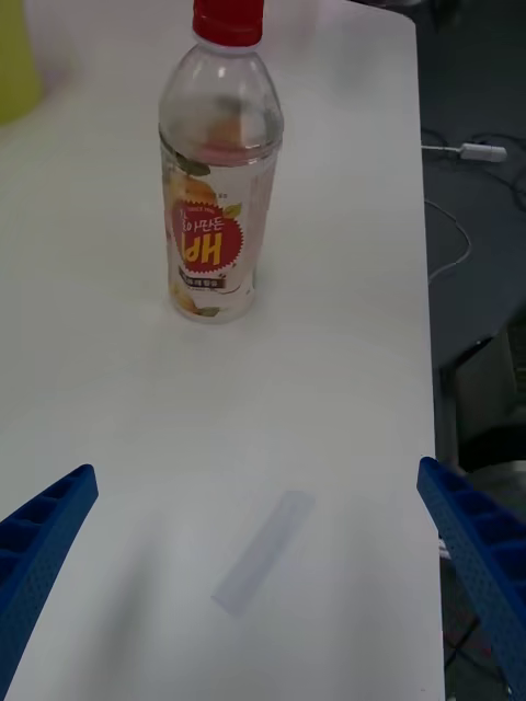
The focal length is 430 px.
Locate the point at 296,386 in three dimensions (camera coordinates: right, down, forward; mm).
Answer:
(26, 24, 316)

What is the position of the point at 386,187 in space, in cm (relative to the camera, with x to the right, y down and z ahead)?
(13.3, -17.7, 45.9)

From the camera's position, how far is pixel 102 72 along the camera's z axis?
0.50m

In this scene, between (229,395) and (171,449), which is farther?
(229,395)

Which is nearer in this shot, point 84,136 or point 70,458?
point 70,458

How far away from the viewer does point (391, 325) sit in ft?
1.18

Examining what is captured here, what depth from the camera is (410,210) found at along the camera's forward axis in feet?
1.46

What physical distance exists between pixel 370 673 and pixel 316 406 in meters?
0.16

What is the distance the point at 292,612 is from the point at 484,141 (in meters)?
2.45

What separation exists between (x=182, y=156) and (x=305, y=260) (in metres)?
0.18

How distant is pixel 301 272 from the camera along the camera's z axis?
37.7 cm

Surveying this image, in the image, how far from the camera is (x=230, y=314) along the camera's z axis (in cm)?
33.0

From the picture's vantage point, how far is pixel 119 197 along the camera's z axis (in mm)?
394

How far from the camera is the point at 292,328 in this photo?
1.127ft

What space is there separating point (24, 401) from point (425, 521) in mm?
274

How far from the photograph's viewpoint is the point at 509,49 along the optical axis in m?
2.65

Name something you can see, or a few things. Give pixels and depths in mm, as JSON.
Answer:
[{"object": "bottle", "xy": [216, 175], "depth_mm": 225}, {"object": "pale strip", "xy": [264, 551], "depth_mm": 255}]

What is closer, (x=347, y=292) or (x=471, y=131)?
(x=347, y=292)
